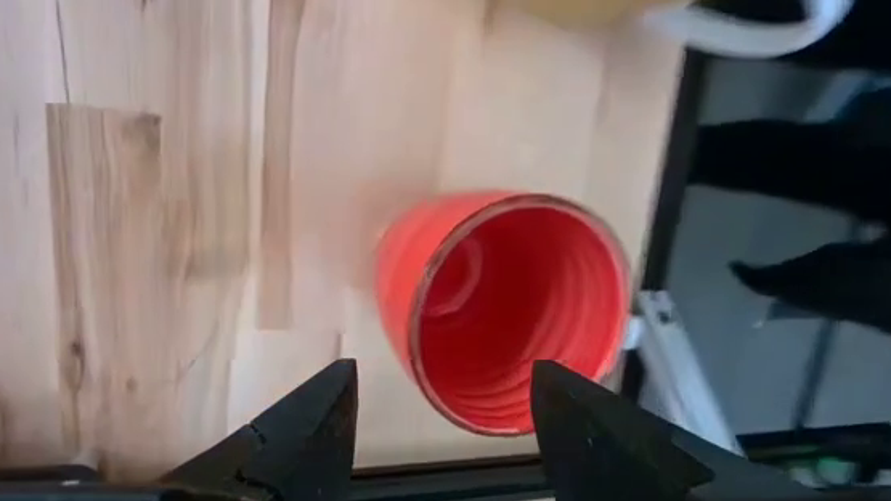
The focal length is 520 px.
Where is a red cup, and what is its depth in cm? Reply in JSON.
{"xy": [488, 264], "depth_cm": 27.0}
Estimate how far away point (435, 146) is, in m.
0.26
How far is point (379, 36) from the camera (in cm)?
24.3
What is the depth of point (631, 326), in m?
0.32
